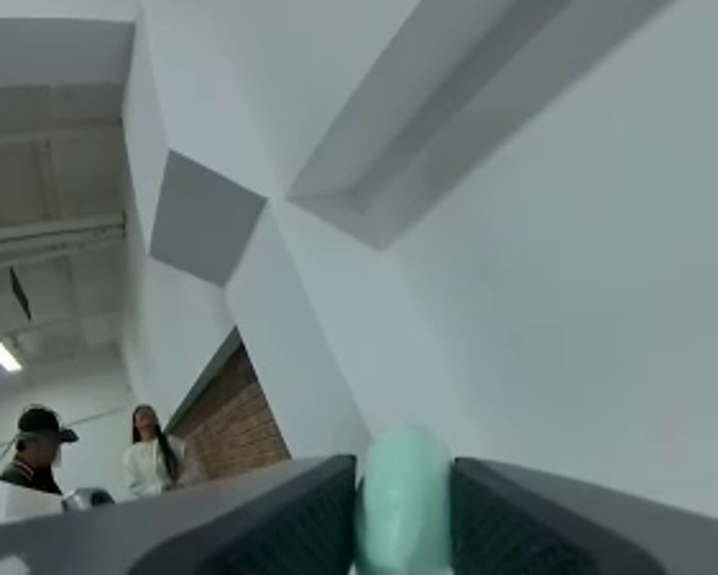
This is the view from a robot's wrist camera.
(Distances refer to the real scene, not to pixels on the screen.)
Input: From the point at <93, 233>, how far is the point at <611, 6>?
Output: About 3299 mm
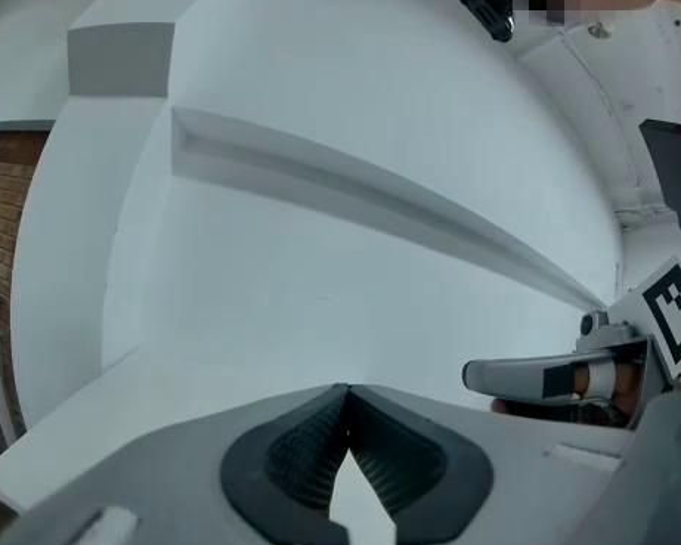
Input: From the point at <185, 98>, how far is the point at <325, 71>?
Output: About 437 mm
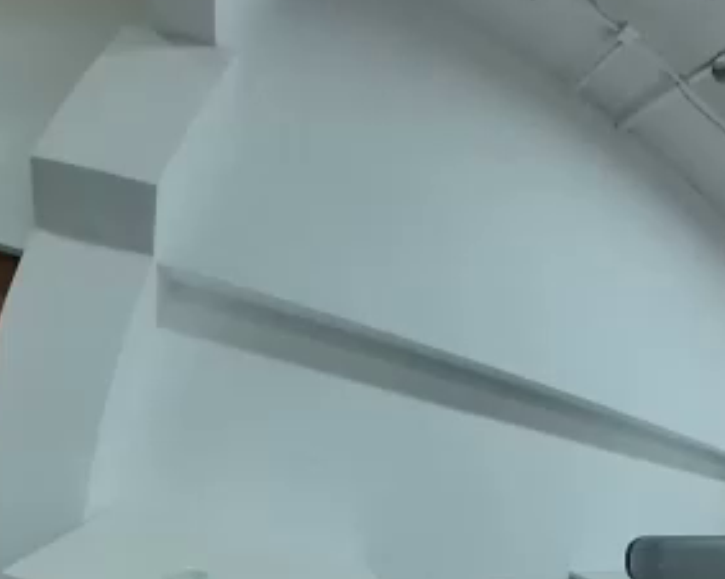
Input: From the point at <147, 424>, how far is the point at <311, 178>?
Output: About 916 mm
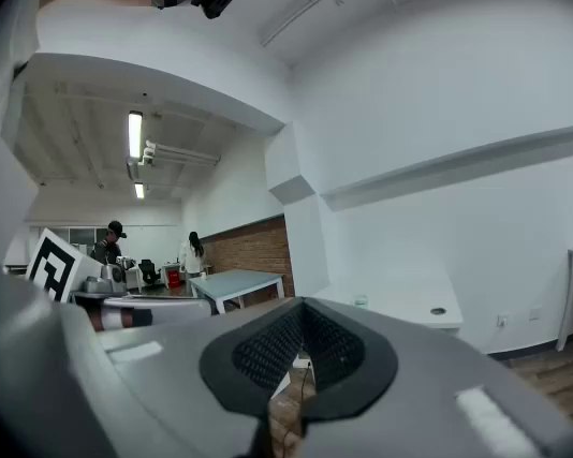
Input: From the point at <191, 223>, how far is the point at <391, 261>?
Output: About 5033 mm
